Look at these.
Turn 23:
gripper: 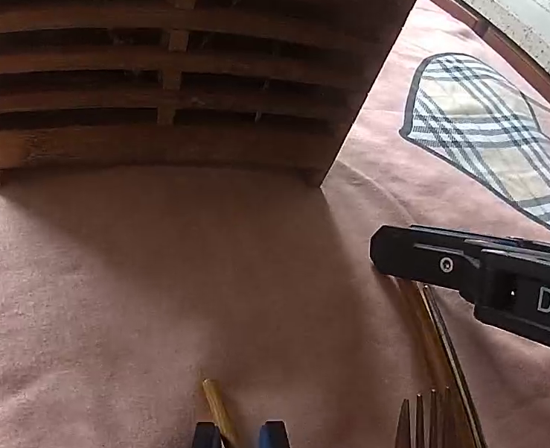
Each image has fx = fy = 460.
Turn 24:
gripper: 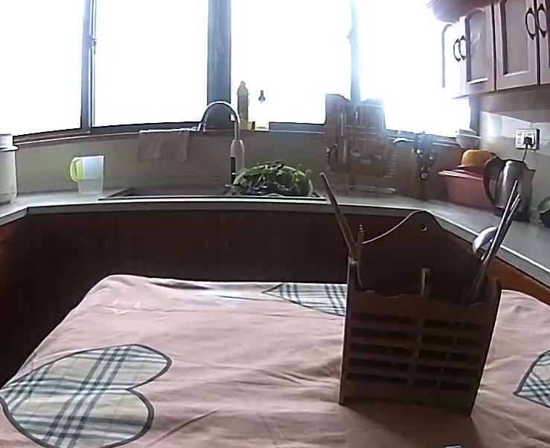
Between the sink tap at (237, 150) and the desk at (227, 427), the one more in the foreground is the desk.
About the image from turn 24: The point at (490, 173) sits 163.4 centimeters from the camera.
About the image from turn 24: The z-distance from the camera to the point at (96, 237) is 151.7 centimeters.
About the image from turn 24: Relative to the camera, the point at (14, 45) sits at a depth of 209.4 centimeters.
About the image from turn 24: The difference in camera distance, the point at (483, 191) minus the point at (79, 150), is -31.6 centimeters.
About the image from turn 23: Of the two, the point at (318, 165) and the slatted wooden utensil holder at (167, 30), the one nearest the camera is the slatted wooden utensil holder at (167, 30).
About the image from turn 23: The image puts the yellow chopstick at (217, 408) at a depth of 11.9 centimeters.
